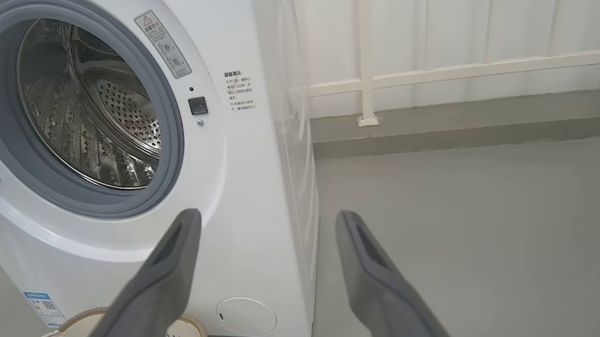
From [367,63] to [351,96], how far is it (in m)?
0.145

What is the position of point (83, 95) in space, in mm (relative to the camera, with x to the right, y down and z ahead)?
(-487, -164, 704)

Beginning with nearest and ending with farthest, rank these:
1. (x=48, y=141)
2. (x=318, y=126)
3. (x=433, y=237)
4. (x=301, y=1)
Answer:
1. (x=48, y=141)
2. (x=433, y=237)
3. (x=301, y=1)
4. (x=318, y=126)

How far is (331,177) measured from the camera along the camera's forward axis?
1116mm

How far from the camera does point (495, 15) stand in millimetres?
1087

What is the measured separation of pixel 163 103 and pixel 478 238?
72.1cm

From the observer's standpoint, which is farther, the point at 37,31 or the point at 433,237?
the point at 433,237

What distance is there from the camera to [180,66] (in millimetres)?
385

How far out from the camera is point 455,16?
109.8 cm

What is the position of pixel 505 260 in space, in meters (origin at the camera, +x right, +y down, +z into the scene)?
(0.406, 0.184, 0.729)

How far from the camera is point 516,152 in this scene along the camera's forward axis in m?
1.115

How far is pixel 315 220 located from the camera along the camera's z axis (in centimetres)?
80.7

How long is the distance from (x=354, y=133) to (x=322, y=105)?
17.1 cm

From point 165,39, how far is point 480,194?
86.5cm

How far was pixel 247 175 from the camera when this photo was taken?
43.1 centimetres

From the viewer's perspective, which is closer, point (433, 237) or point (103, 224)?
point (103, 224)

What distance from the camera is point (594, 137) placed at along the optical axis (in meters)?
1.134
